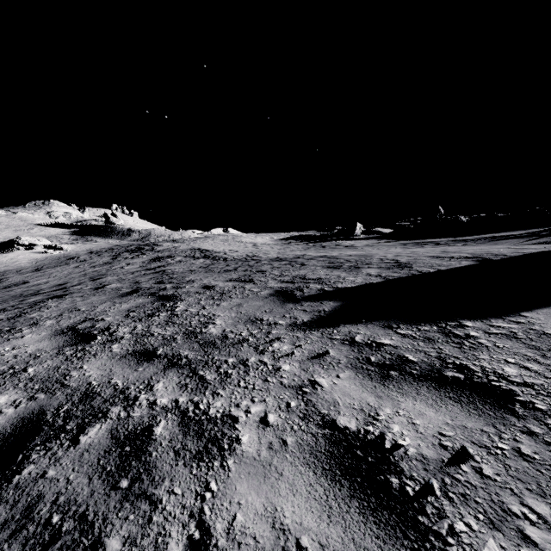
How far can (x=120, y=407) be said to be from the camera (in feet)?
6.31

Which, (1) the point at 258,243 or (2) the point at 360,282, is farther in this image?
(1) the point at 258,243

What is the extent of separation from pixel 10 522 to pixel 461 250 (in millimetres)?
14854

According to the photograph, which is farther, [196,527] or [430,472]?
[430,472]

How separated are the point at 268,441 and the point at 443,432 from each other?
94cm

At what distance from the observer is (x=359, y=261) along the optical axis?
10.1m

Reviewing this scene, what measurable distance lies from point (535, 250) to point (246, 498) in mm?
11329

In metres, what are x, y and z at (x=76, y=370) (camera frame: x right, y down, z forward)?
(-1.87, 0.89, 2.58)

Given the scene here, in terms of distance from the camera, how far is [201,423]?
1694mm

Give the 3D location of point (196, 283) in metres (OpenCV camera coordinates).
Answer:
(-2.14, 0.22, 7.49)

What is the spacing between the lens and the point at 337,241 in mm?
37656

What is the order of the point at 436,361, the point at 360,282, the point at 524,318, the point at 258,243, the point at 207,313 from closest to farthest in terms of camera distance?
the point at 436,361 < the point at 524,318 < the point at 207,313 < the point at 360,282 < the point at 258,243

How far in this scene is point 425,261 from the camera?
27.8ft

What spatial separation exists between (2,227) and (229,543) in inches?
2882

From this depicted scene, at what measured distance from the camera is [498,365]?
6.86ft

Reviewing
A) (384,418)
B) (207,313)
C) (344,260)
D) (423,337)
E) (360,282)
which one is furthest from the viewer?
(344,260)

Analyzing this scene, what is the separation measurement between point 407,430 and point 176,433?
4.29 feet

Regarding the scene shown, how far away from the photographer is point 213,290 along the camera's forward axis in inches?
244

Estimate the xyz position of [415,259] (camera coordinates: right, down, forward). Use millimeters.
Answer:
(4650, -529, 9156)

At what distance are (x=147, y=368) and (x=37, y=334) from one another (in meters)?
2.52

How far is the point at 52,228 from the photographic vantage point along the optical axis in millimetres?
58781

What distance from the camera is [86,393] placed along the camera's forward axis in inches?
84.4

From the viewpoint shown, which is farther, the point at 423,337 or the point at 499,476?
the point at 423,337
